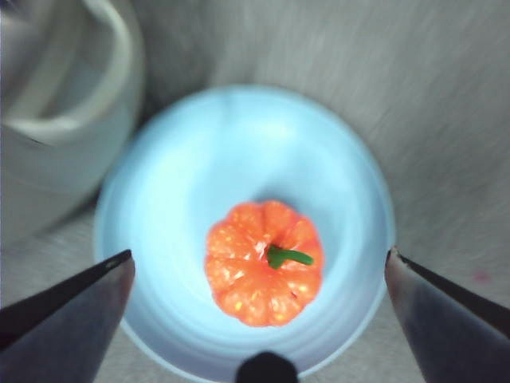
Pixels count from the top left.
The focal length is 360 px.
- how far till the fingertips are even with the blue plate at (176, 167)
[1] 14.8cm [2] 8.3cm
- 1
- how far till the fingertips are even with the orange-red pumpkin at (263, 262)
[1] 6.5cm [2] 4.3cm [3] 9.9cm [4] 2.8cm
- 1
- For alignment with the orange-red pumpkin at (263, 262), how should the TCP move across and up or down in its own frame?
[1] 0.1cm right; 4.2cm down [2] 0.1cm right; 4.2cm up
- 1
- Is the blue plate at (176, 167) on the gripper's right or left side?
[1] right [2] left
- 2
